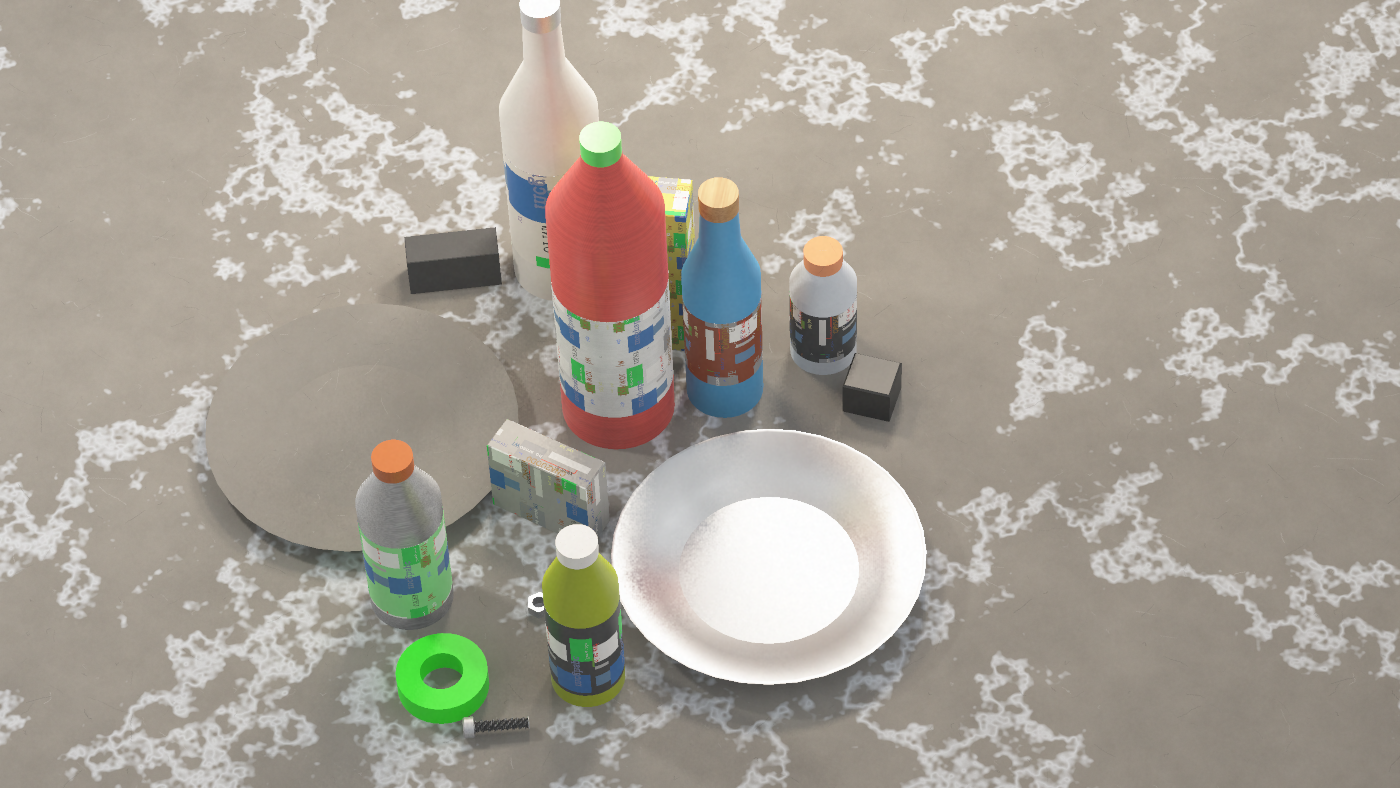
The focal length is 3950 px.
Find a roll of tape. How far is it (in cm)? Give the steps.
Position in the image: (449, 698)
Edge pixels: (397, 684), (487, 672)
Apparent size = sqrt((487 - 397)^2 + (684 - 672)^2) = 91 px
Actual size: about 6.6 cm
Distance from the camera = focal length * actual size / apparent size = 3950 * 6.6 / 91 = 286.5 cm
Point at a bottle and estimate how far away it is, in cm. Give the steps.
Position in the image: (823, 309)
Edge pixels: (789, 305), (856, 305)
Apparent size = 856 - 789 = 67 px
Actual size: about 5.1 cm
Distance from the camera = focal length * actual size / apparent size = 3950 * 5.1 / 67 = 300.7 cm
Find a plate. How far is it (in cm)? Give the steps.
Position in the image: (348, 402)
Edge pixels: (210, 467), (510, 382)
Apparent size = sqrt((510 - 210)^2 + (467 - 382)^2) = 312 px
Actual size: about 24.1 cm
Distance from the camera = focal length * actual size / apparent size = 3950 * 24.1 / 312 = 305.1 cm
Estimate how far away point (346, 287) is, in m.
3.16
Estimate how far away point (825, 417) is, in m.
3.07
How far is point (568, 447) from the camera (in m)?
2.96
